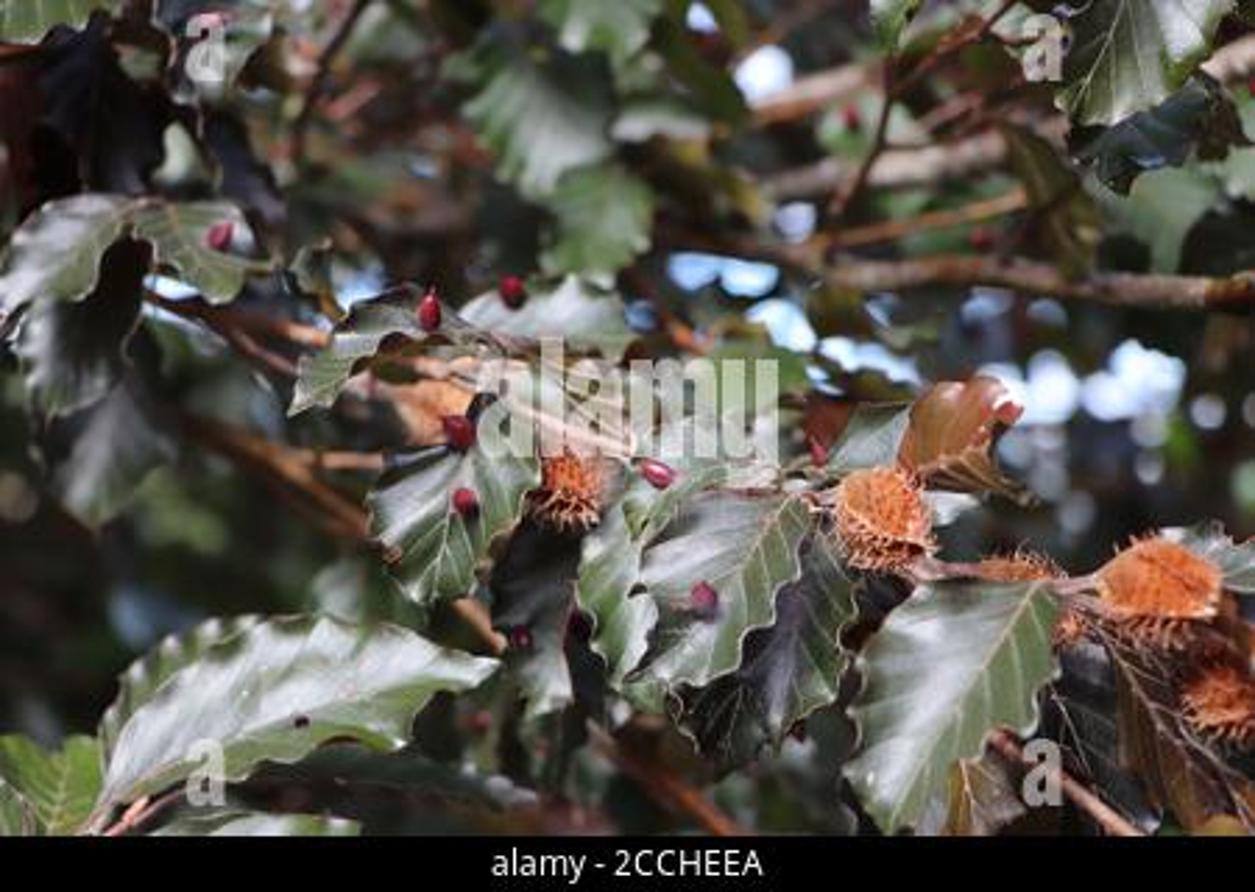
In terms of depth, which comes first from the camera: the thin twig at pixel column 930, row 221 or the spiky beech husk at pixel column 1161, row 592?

The spiky beech husk.

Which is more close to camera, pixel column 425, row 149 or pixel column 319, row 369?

Pixel column 319, row 369.

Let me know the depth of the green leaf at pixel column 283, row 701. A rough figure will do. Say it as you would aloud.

Fifty-four centimetres.

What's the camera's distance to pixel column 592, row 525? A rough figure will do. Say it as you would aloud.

Fifty-five centimetres.

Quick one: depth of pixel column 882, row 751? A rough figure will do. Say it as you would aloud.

Forty-eight centimetres.

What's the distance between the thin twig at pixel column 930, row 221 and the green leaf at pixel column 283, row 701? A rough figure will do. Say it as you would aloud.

Twenty-five centimetres.

